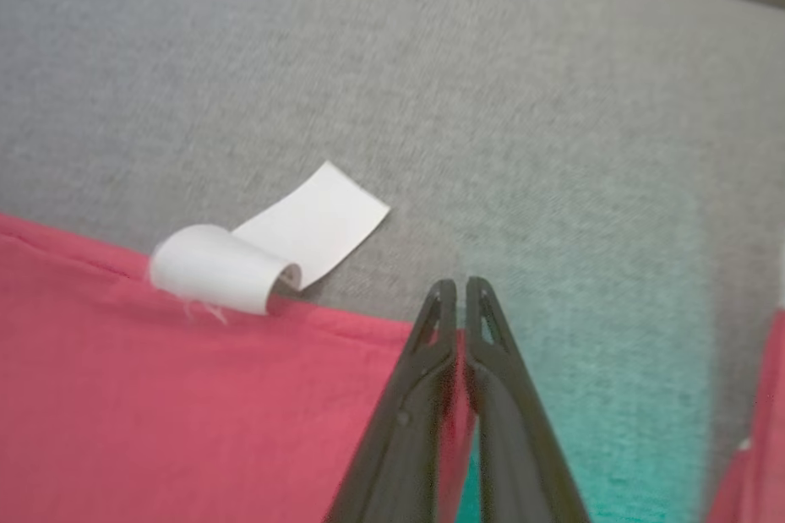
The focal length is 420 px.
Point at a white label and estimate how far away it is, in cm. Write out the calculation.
Location: (269, 255)
Endpoints: (174, 293), (377, 199)
Span in the image = √((377 - 174)² + (293 - 199)²) = 224 px
Real span ≈ 5.5 cm
Distance = focal length · real span / span in the image = 420 · 5.5 / 224 = 10.3 cm
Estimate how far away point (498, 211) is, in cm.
11.9
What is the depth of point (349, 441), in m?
0.091
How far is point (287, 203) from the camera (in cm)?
11.6
